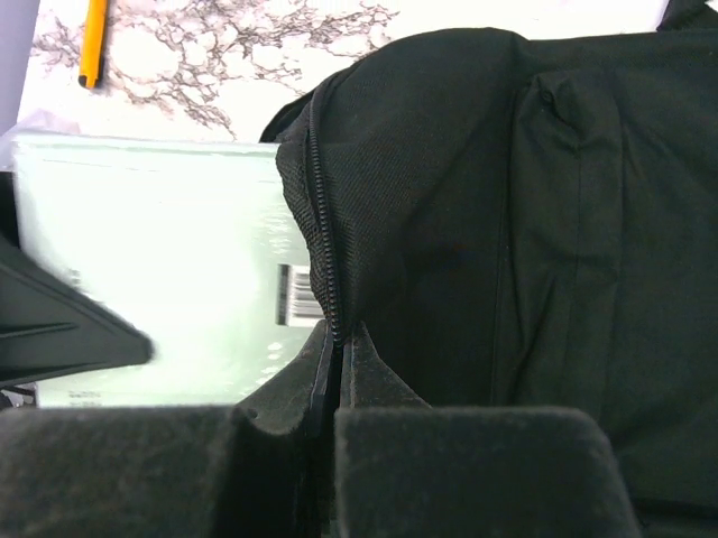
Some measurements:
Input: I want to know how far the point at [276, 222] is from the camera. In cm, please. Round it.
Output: About 21 cm from the camera.
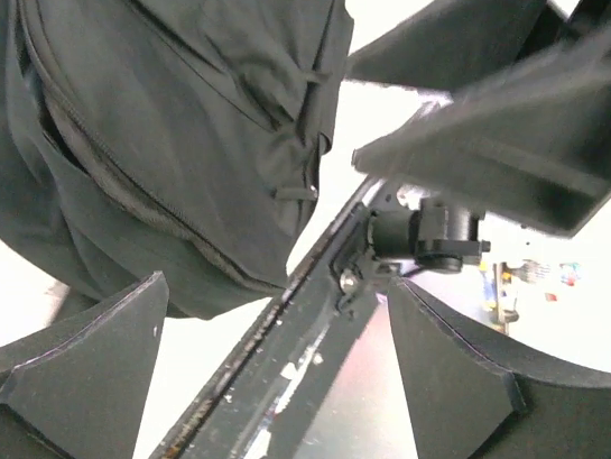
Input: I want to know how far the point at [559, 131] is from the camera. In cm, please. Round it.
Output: About 14 cm from the camera.
